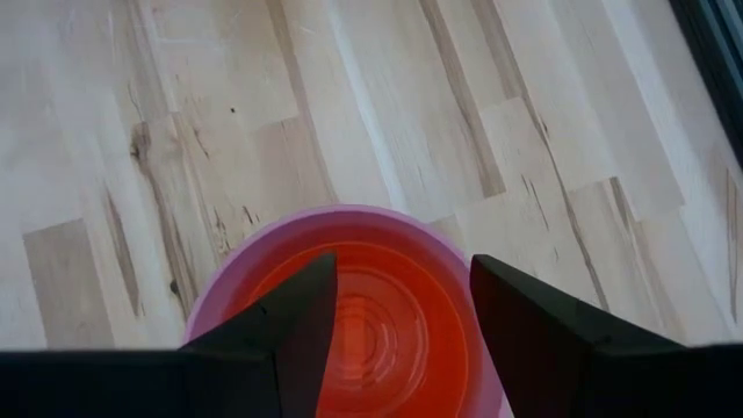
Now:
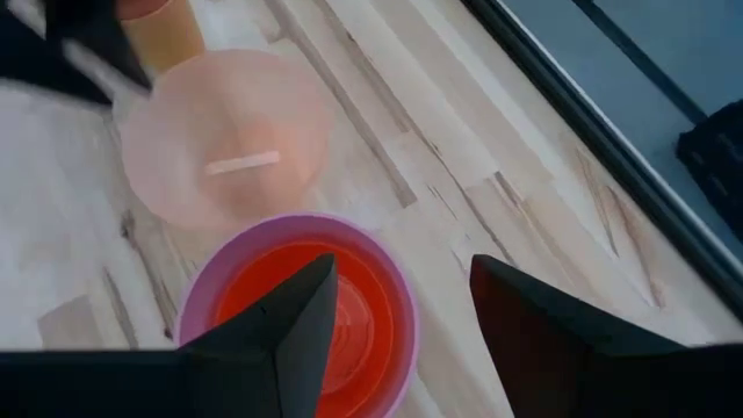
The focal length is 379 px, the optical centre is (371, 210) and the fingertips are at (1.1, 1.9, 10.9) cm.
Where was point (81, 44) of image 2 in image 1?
out of view
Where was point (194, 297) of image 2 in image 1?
[218, 286]
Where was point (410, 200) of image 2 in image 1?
[496, 190]
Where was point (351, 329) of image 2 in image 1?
[399, 340]
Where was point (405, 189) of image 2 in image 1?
[494, 176]
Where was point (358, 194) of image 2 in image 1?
[431, 166]
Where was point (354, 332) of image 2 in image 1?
[402, 346]
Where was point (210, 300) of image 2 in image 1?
[234, 291]
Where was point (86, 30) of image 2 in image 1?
out of view
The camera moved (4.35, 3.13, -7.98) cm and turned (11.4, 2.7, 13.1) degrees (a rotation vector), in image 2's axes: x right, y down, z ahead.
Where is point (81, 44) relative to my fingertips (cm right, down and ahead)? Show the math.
Same point in image 1: out of view, so can't triangulate
Estimated depth ≈ 21.5 cm
Right of the camera ≈ -16.7 cm
Down from the camera ≈ -9.5 cm
Offset = (right, down, depth) − fingertips = (-16.7, -9.5, 21.5) − (1.1, 1.9, 10.9) = (-17.8, -11.4, 10.6) cm
If I closed now, would that point be between the fingertips? no
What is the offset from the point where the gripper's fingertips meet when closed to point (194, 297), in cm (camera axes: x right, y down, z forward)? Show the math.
Same point in image 1: (218, 286)
Lens distortion: small
Without the rotation = (218, 286) rotated by (-11.4, -2.7, -13.1) degrees = (217, 410)
Parallax in y = 410 − 297 = 113 px
Pixels from centre = 410 − 210 = 200 px
Depth = (focal length × move down − pixels from centre × move ahead) ÷ parallax = (379 × 3.13 − 200 × (-7.98)) ÷ 113 = (1186.27 − (-1596)) ÷ 113 = 2782.27 ÷ 113 = 24.6 cm
Right of the camera = (x − centre x) × depth ÷ focal length = (194 − 371) × 24.6 ÷ 379 = -11.5 cm
Down from the camera = (y − centre y) × depth ÷ focal length = (297 − 210) × 24.6 ÷ 379 = 5.6 cm
Offset = (right, down, depth) − fingertips = (-11.5, 5.6, 24.6) − (1.1, 1.9, 10.9) = (-12.6, 3.7, 13.7) cm
If I closed now, would that point be between the fingertips? no
